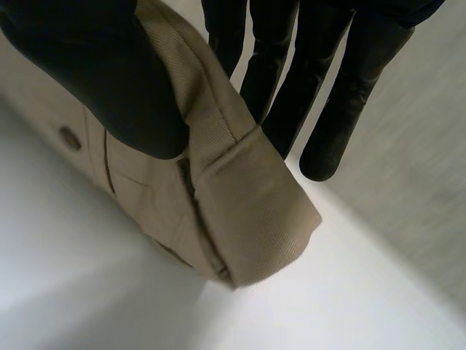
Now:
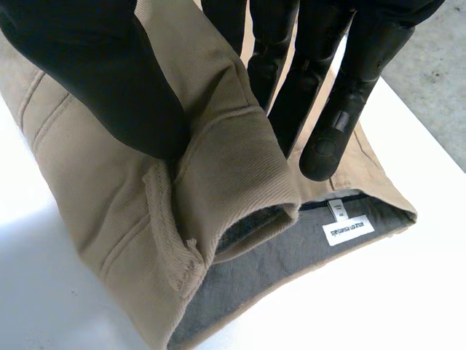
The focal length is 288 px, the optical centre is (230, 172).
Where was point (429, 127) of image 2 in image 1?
[350, 207]
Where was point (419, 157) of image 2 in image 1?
[346, 239]
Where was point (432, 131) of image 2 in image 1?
[353, 210]
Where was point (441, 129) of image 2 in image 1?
[361, 207]
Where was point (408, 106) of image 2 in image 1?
[328, 188]
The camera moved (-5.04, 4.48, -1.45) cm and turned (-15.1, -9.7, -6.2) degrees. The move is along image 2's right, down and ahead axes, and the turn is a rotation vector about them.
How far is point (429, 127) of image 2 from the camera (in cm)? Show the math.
Match in image 1: (350, 207)
Lens distortion: small
Without the rotation = (350, 207) rotated by (15.1, 9.7, 6.2) degrees = (411, 147)
Shift in y = 147 − 127 = 20 px
Pixels from centre = 147 − 172 = -25 px
Depth = (focal length × move down − pixels from centre × move ahead) ÷ shift = (288 × 4.48 − (-25) × (-1.45)) ÷ 20 = (1290.24 − 36.25) ÷ 20 = 1253.99 ÷ 20 = 62.7 cm
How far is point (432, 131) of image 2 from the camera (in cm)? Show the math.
Match in image 1: (353, 210)
Lens distortion: small
Without the rotation = (353, 210) rotated by (15.1, 9.7, 6.2) degrees = (414, 151)
Shift in y = 151 − 131 = 20 px
Pixels from centre = 151 − 172 = -21 px
Depth = (focal length × move down − pixels from centre × move ahead) ÷ shift = (288 × 4.48 − (-21) × (-1.45)) ÷ 20 = (1290.24 − 30.45) ÷ 20 = 1259.79 ÷ 20 = 63.0 cm
